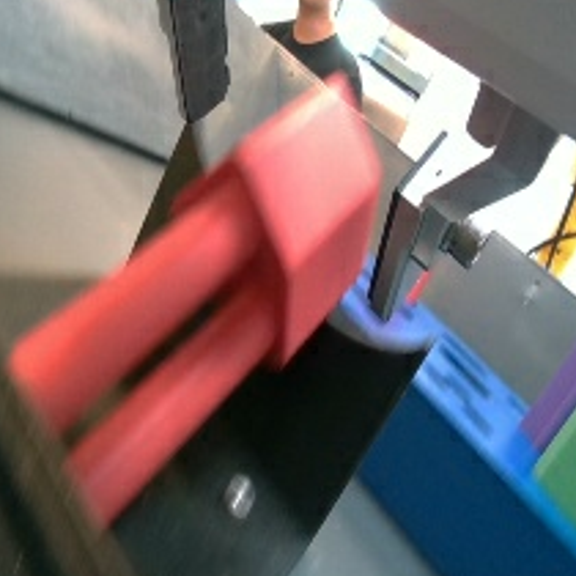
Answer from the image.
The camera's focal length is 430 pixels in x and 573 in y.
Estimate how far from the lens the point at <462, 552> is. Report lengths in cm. 20.4 centimetres
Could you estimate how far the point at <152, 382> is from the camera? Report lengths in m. 0.110 metres
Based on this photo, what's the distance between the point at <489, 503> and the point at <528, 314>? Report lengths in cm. 37.1 centimetres
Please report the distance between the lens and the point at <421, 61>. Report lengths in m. 2.249 metres
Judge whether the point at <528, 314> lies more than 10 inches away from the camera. yes
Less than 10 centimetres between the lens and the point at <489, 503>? no
